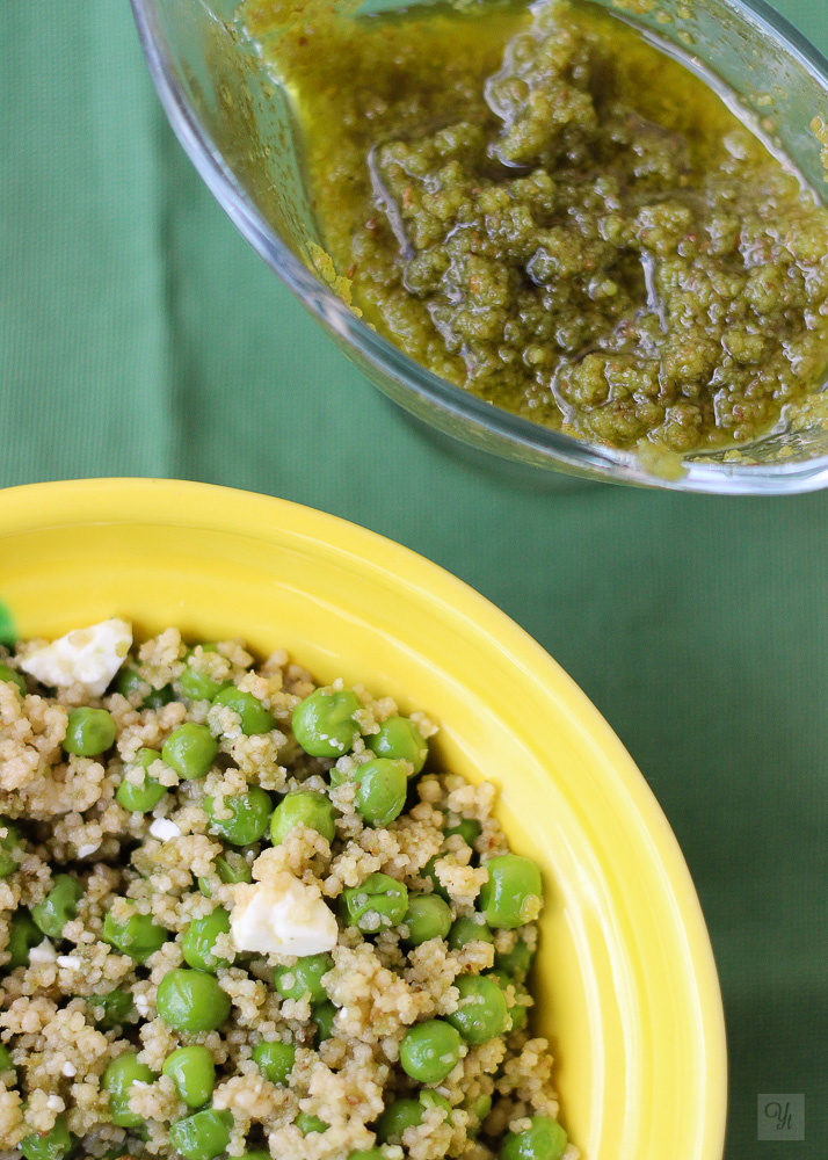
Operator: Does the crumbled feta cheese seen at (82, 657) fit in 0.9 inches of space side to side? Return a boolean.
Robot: True
